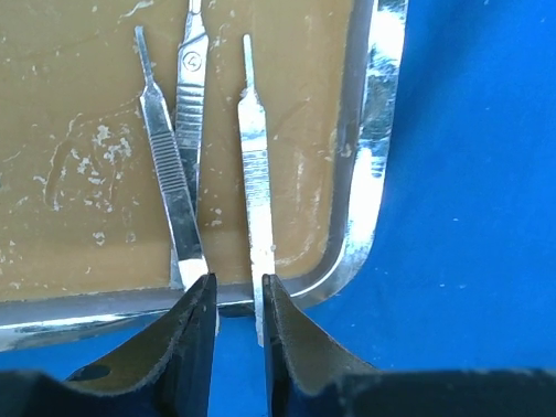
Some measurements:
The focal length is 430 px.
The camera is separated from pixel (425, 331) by 8.8 inches.
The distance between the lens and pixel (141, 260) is 6.6 inches.
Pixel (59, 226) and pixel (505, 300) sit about 8.6 inches from each other.
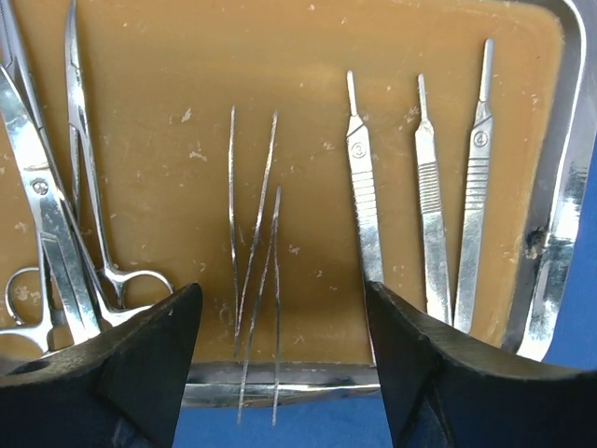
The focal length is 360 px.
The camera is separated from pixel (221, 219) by 5.7 inches.
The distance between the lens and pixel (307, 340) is 6.3 inches.
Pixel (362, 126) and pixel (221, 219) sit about 2.6 inches from each other.
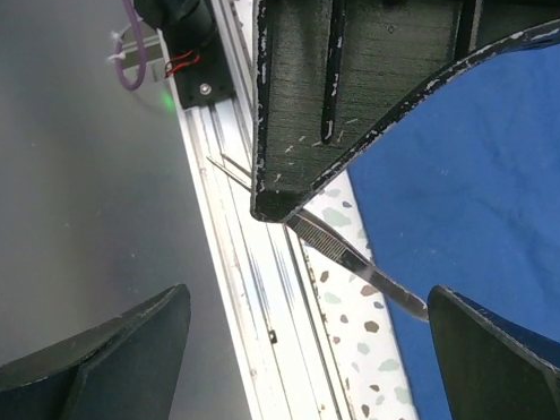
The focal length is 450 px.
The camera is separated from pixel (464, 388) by 4.2 inches.
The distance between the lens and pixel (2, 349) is 20.7 inches.
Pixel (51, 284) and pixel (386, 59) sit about 20.6 inches from each other.
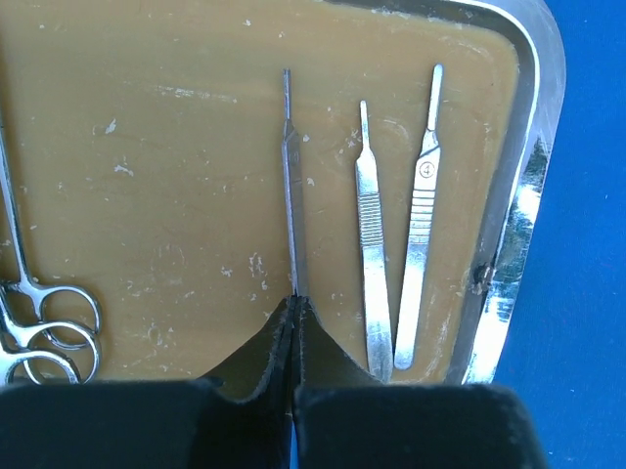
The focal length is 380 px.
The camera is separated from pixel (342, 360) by 3.3 inches.
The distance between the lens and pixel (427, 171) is 5.7 inches.
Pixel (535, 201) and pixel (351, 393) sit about 5.8 inches from each other.
